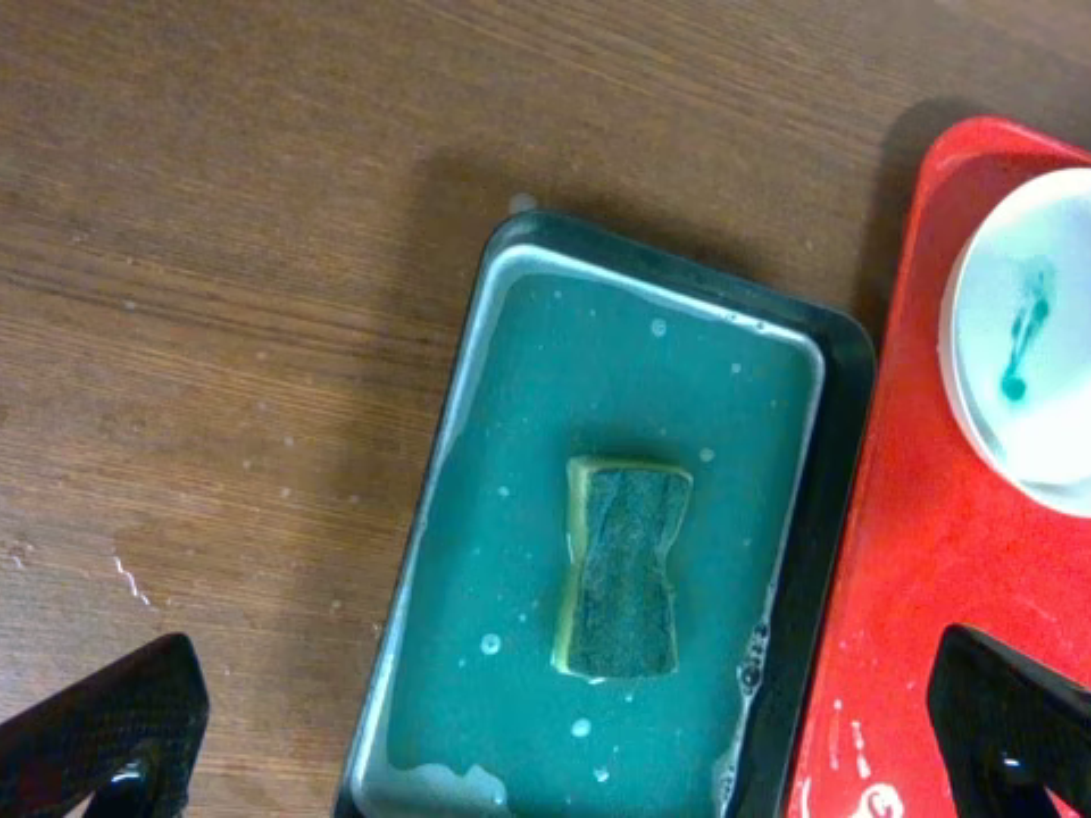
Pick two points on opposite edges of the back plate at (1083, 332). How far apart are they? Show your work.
Actual span: about 19.0 cm
Edge pixels: (1085, 169), (1085, 516)
Span in the image = 516 - 169 = 347 px
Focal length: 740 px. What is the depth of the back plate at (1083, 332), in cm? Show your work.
Depth = focal length * actual span / span in the image = 740 * 19.0 / 347 = 40.5 cm
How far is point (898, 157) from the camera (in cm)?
39.7
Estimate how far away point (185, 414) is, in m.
0.305
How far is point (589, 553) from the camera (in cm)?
32.1
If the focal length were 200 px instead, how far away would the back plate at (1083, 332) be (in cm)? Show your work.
Depth = focal length * actual span / span in the image = 200 * 19.0 / 347 = 11.0 cm
